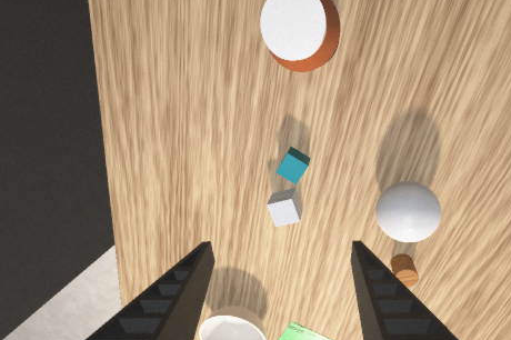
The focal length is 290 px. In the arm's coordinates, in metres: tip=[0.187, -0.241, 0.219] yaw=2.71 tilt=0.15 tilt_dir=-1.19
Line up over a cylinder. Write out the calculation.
Cylinder: pixel (404, 269)
Spot straight below the gripper: (311, 144)
Offset right in the picture ~ 0.099 m
Offset up in the picture ~ -0.124 m
Picture right, in the arm's axes = (cos(yaw), sin(yaw)) = (cos(2.71), sin(2.71)) = (-0.908, 0.418)
Picture up, in the arm's axes = (-sin(yaw), cos(yaw)) = (-0.418, -0.908)
Move = offset right * picture right + offset up * picture up = 0.099 * (-0.908, 0.418) + (-0.124) * (-0.418, -0.908) = (-0.038, 0.154) m
New position = tip + move = (0.187, -0.241) + (-0.038, 0.154) = (0.149, -0.087) m
Length of the move = sqrt((-0.038)**2 + 0.154**2) = 0.159 m
Lined up before the move (within 0.02 m)? 0.159 >= 0.02, so no
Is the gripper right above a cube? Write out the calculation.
Cube: pixel (293, 165)
Spot straight below the gripper: (311, 144)
Offset right in the picture ~ -0.015 m
Offset up in the picture ~ -0.013 m
Picture right, in the arm's axes = (cos(yaw), sin(yaw)) = (cos(2.71), sin(2.71)) = (-0.908, 0.418)
Picture up, in the arm's axes = (-sin(yaw), cos(yaw)) = (-0.418, -0.908)
Move = offset right * picture right + offset up * picture up = -0.015 * (-0.908, 0.418) + (-0.013) * (-0.418, -0.908) = (0.019, 0.006) m
New position = tip + move = (0.187, -0.241) + (0.019, 0.006) = (0.206, -0.235) m
Length of the move = sqrt(0.019**2 + 0.006**2) = 0.01992 m
Lined up (within 0.02 m)? 0.01992 < 0.02, so yes
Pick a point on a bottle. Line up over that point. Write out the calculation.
Bottle: pixel (300, 27)
Spot straight below the gripper: (311, 144)
Offset right in the picture ~ 0.005 m (as if seen from straight overhead; perspective puts the point's pixel left of the landing spot)
Offset up in the picture ~ 0.090 m
Picture right, in the arm's axes = (cos(yaw), sin(yaw)) = (cos(2.71), sin(2.71)) = (-0.908, 0.418)
Picture up, in the arm's axes = (-sin(yaw), cos(yaw)) = (-0.418, -0.908)
Move = offset right * picture right + offset up * picture up = 0.005 * (-0.908, 0.418) + 0.090 * (-0.418, -0.908) = (-0.042, -0.080) m
New position = tip + move = (0.187, -0.241) + (-0.042, -0.080) = (0.145, -0.321) m
Length of the move = sqrt((-0.042)**2 + (-0.080)**2) = 0.090 m
Lined up before the move (within 0.02 m)? 0.090 >= 0.02, so no
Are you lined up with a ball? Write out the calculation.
Ball: pixel (408, 211)
Spot straight below the gripper: (311, 144)
Offset right in the picture ~ 0.085 m
Offset up in the picture ~ -0.041 m
Picture right, in the arm's axes = (cos(yaw), sin(yaw)) = (cos(2.71), sin(2.71)) = (-0.908, 0.418)
Picture up, in the arm's axes = (-sin(yaw), cos(yaw)) = (-0.418, -0.908)
Move = offset right * picture right + offset up * picture up = 0.085 * (-0.908, 0.418) + (-0.041) * (-0.418, -0.908) = (-0.060, 0.073) m
New position = tip + move = (0.187, -0.241) + (-0.060, 0.073) = (0.127, -0.168) m
Length of the move = sqrt((-0.060)**2 + 0.073**2) = 0.094 m
Lined up (within 0.02 m)? 0.094 >= 0.02, so no
